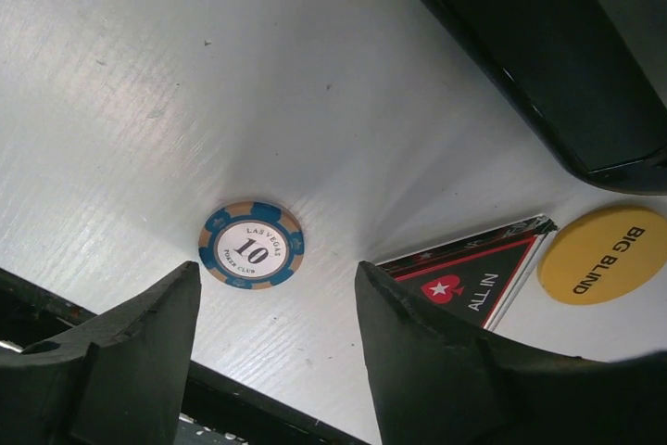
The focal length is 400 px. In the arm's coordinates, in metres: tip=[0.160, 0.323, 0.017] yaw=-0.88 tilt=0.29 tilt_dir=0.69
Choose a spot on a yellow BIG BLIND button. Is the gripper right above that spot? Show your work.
Yellow BIG BLIND button: at (604, 253)
Where the gripper would land: (278, 257)
Offset right in the picture: about 0.125 m
Offset up in the picture: about 0.003 m
Picture right, in the arm's axes = (cos(yaw), sin(yaw)) = (cos(-0.88), sin(-0.88)) = (0.637, -0.771)
Picture up, in the arm's axes = (-sin(yaw), cos(yaw)) = (0.771, 0.637)
Move = offset right * picture right + offset up * picture up = 0.125 * (0.637, -0.771) + 0.003 * (0.771, 0.637) = (0.082, -0.094) m
Goal = tip + move = (0.160, 0.323) + (0.082, -0.094) = (0.242, 0.229) m
Distance to move = sqrt(0.082^2 + (-0.094)^2) = 0.125 m
Lined up (within 0.02 m)? 0.125 >= 0.02, so no
